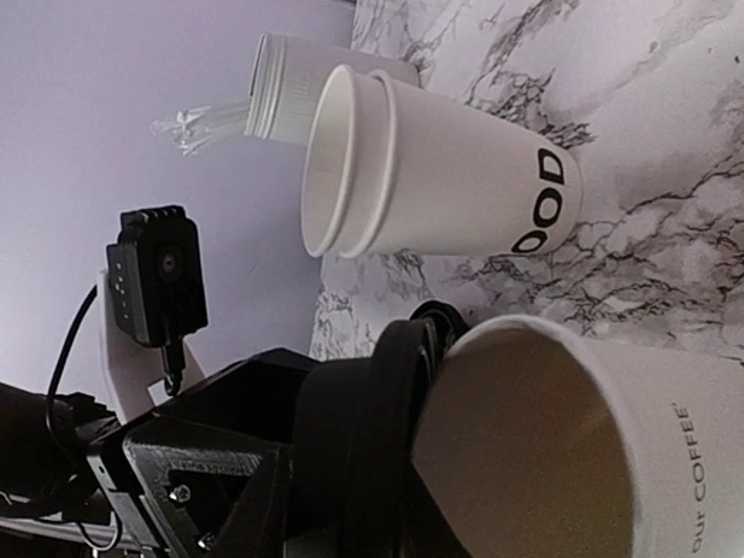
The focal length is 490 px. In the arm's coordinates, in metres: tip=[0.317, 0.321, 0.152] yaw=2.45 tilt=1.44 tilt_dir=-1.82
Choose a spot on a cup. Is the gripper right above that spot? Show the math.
Cup: at (568, 450)
Going straight down, the gripper lands at: (713, 430)
Error right in the image ≈ -0.009 m
Error up in the image ≈ 0.003 m
Image right, in the arm's axes = (cos(yaw), sin(yaw)) = (cos(2.45), sin(2.45)) = (-0.770, 0.638)
Image up, in the arm's axes = (-sin(yaw), cos(yaw)) = (-0.638, -0.770)
Move = error right × image right + error up × image up = -0.009 × (-0.770, 0.638) + 0.003 × (-0.638, -0.770) = (0.005, -0.008) m
New position = tip + move = (0.317, 0.321) + (0.005, -0.008) = (0.322, 0.313) m
Length of the move = √(0.005² + (-0.008)²) = 0.009 m
Lined up (within 0.02 m)? 0.009 < 0.02, so yes
